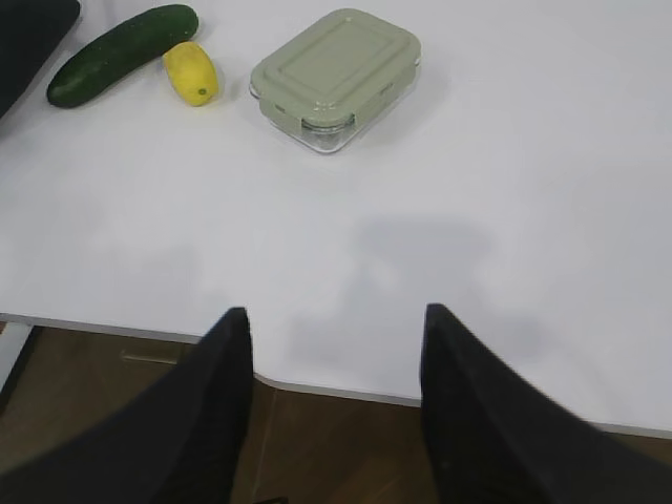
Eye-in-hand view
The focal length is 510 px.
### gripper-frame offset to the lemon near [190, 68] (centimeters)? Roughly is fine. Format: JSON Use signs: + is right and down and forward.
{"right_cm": -12, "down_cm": -2, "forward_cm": 39}

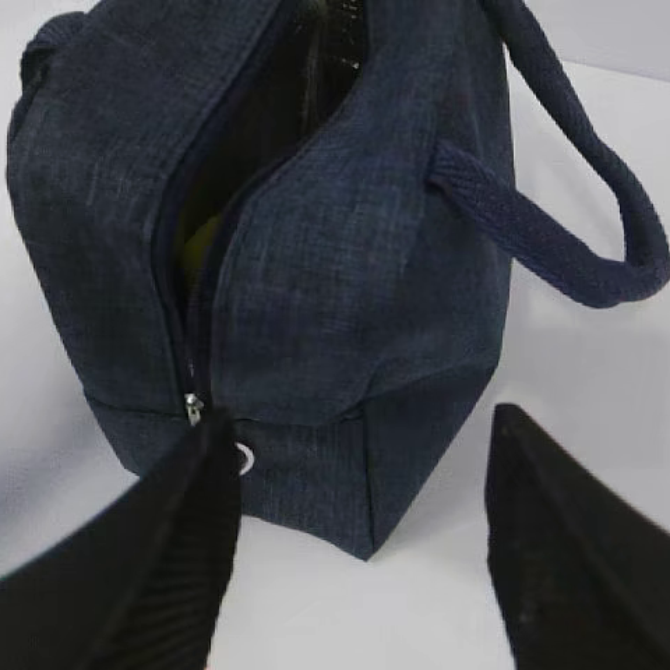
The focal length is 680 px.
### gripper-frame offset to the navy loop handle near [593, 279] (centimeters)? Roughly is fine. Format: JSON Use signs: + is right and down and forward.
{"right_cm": 7, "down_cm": 0, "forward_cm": 8}

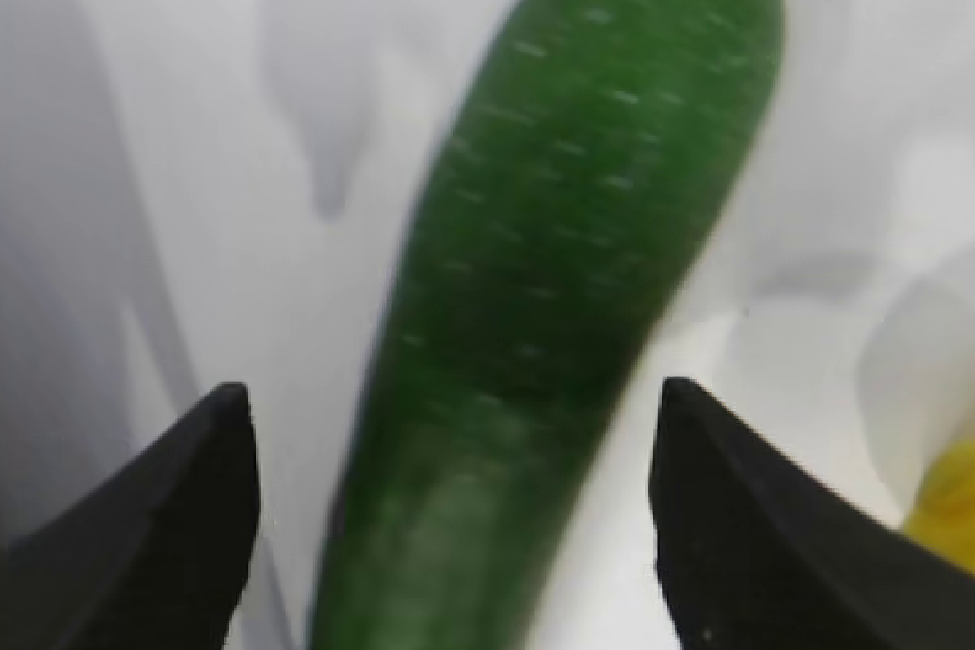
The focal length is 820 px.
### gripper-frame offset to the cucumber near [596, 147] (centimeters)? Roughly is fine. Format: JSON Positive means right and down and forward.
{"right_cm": 2, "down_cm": -4, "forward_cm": 1}

